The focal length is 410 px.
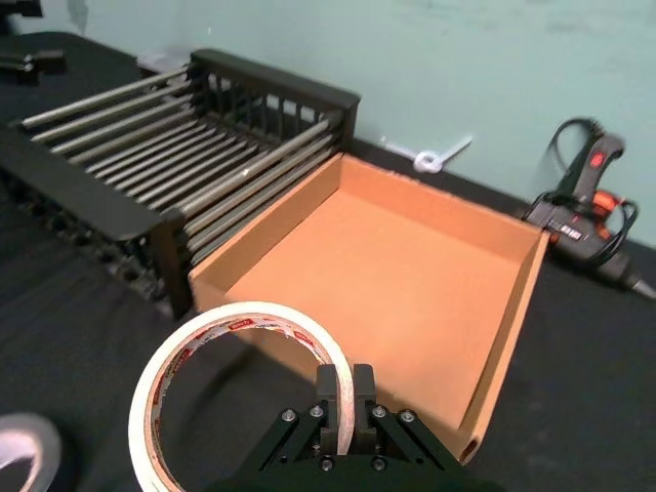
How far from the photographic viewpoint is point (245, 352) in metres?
0.271

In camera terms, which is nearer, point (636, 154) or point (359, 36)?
point (636, 154)

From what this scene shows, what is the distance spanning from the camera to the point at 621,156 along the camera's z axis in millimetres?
348

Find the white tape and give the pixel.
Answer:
(206,339)

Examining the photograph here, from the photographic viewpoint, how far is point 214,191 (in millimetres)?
273

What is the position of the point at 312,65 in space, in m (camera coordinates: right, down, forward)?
(-0.022, -0.227, 0.488)

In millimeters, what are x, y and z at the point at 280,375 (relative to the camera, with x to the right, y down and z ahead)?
(-32, 80, 260)

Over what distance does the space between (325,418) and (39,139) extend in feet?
1.180

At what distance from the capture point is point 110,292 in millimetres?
302

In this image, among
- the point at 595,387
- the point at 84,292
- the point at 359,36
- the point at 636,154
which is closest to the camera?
the point at 595,387

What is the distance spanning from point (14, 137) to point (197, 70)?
0.708 feet

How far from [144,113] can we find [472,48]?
337 mm

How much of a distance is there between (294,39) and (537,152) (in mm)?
306

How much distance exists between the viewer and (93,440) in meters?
0.224

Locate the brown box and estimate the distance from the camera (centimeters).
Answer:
(390, 257), 34.6 centimeters

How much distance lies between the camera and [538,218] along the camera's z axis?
34.0cm

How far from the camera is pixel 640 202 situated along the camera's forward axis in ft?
1.179

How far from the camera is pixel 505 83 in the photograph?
1.217ft

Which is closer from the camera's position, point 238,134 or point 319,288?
point 319,288
